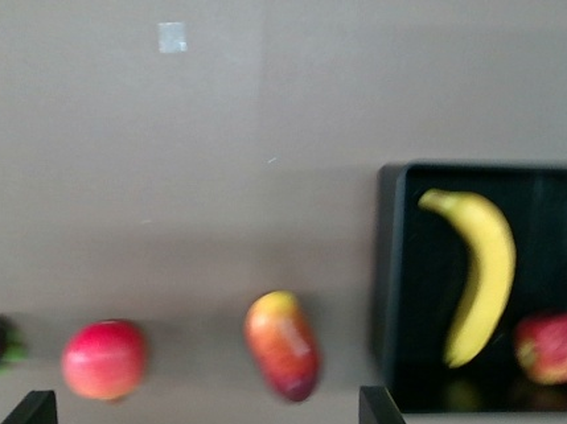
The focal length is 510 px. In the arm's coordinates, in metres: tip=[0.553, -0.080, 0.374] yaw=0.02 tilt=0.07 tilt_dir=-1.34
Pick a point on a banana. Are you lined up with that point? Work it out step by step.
Banana: at (472, 214)
Going straight down, the gripper lands at: (228, 207)
Gap right in the picture ~ 0.248 m
Gap up in the picture ~ -0.007 m
Picture right, in the arm's axes = (cos(yaw), sin(yaw)) = (cos(0.02), sin(0.02)) = (1.000, 0.020)
Picture up, in the arm's axes = (-sin(yaw), cos(yaw)) = (-0.020, 1.000)
Move = gap right * picture right + gap up * picture up = 0.248 * (1.000, 0.020) + (-0.007) * (-0.020, 1.000) = (0.248, -0.002) m
New position = tip + move = (0.553, -0.080) + (0.248, -0.002) = (0.801, -0.082) m
Distance to move = sqrt(0.248**2 + (-0.002)**2) = 0.248 m
Lined up (within 0.02 m)? 0.248 >= 0.02, so no
